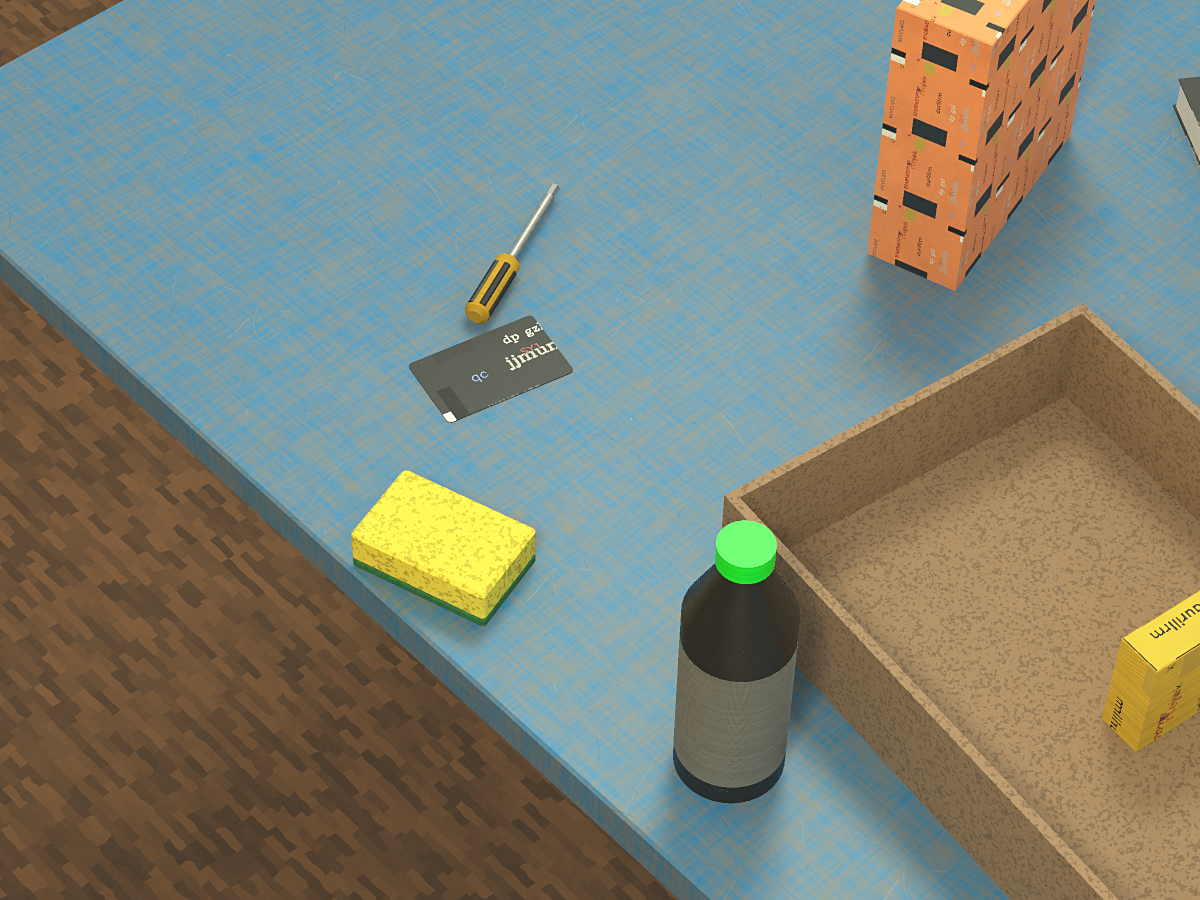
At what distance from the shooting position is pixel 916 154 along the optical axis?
5.753 ft

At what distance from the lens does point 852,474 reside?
1664mm

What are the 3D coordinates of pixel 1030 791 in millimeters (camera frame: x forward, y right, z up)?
(1568, 231, -183)

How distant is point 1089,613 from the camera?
1648mm

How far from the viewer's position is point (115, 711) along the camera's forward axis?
257.5 centimetres

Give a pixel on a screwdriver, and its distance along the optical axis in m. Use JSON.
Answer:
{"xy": [505, 267], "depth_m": 1.800}

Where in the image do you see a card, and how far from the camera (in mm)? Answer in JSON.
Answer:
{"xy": [490, 368], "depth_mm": 1766}

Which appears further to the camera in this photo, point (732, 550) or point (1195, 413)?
point (1195, 413)

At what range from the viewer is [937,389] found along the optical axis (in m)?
1.660

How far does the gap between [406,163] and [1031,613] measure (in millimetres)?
517

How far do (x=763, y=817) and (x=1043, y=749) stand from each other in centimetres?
15.9

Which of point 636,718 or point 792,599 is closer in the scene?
point 792,599

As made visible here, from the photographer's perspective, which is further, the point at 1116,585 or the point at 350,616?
the point at 350,616

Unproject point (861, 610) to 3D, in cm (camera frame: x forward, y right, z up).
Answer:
(164.7, 14.7, -9.0)

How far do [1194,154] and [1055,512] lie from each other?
0.328 m

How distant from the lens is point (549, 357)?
1.773m

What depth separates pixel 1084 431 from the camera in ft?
5.699

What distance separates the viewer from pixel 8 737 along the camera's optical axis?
8.383 ft

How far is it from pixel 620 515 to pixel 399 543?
5.34 inches
